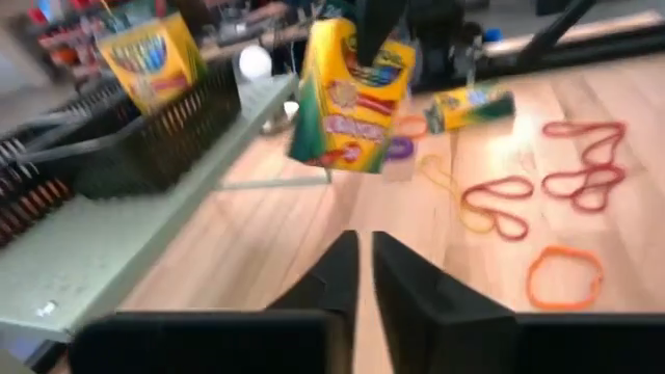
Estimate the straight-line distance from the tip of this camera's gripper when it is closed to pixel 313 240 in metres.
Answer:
0.280

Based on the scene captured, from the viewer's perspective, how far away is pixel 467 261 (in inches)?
11.89

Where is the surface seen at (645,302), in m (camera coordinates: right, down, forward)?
(0.217, 0.079, 0.233)

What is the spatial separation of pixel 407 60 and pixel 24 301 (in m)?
0.275

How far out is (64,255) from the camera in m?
0.217

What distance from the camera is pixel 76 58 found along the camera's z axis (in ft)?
8.436

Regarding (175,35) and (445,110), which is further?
(445,110)

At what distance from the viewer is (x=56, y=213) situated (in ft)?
0.916

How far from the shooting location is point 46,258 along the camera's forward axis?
220mm

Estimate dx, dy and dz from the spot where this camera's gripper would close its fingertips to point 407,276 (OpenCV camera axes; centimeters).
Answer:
(0.6, 0.0, -3.7)

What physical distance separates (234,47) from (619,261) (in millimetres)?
2042

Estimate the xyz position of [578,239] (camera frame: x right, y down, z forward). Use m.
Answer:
(0.209, 0.043, 0.286)

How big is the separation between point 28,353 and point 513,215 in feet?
1.679

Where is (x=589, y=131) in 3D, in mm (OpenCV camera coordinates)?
(298, -68, 390)

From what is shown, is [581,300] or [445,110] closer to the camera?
[581,300]

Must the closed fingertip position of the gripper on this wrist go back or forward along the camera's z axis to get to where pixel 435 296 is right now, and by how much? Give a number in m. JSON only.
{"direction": "back", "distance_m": 0.046}

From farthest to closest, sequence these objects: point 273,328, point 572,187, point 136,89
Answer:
point 572,187 > point 136,89 > point 273,328

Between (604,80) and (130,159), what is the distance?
0.580m

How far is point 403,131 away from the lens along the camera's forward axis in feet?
1.682

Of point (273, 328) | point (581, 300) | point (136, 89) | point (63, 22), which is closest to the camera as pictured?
point (273, 328)

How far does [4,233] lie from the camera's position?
25.5 cm

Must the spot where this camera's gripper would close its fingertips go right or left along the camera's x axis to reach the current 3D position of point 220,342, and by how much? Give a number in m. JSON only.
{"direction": "left", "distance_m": 0.022}

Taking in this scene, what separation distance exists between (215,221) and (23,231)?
223 millimetres

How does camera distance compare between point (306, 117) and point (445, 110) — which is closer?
point (306, 117)

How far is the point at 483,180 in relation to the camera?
37.8 cm

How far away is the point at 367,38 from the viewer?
0.723 feet

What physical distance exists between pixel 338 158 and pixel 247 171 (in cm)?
34.4
